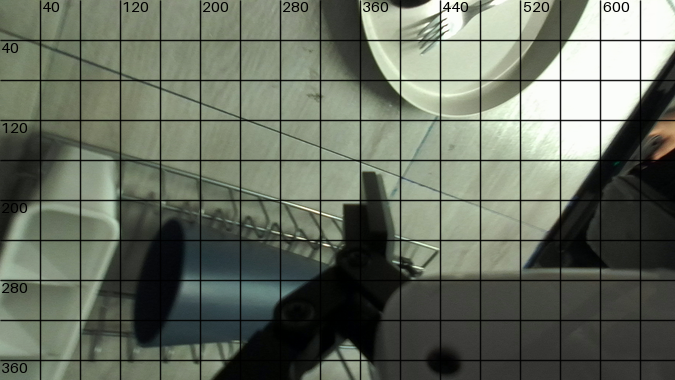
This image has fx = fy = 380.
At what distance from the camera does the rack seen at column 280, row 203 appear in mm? 351mm
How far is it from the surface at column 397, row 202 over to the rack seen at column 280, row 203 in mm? 132mm
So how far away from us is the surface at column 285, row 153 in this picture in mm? 332mm
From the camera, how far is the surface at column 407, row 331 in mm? 71mm
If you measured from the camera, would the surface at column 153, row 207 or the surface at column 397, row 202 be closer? The surface at column 153, row 207
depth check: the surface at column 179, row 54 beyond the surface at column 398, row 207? No
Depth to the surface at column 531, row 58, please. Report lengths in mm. 387mm
